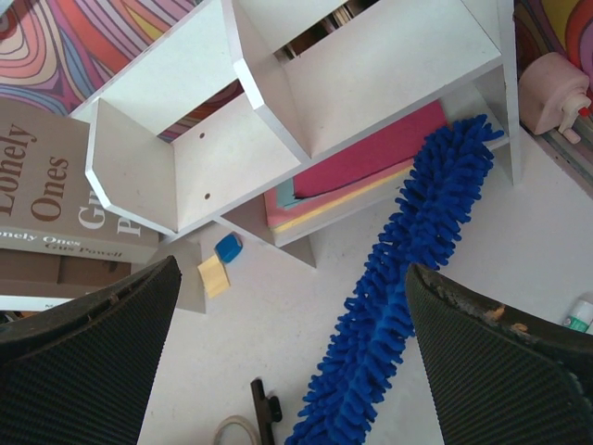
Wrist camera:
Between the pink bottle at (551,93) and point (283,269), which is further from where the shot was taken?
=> Probably point (283,269).
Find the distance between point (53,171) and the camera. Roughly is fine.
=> Point (53,171) sits about 379 mm away.
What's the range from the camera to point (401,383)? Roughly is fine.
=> Depth: 480 mm.
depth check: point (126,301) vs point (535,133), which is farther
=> My answer is point (535,133).
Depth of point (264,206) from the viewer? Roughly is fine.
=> Roughly 523 mm.
